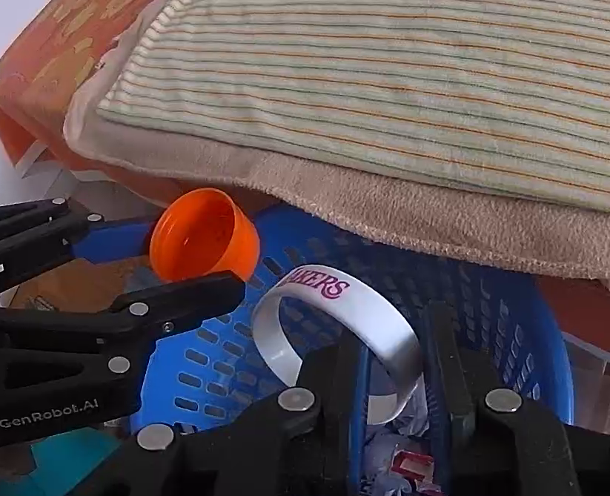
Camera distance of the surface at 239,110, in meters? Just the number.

0.253

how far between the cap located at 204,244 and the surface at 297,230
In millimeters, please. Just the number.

102

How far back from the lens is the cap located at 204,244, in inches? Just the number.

8.1

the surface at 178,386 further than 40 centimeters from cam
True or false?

False

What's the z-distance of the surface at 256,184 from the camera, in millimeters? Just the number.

217

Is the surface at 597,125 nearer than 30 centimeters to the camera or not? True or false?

True

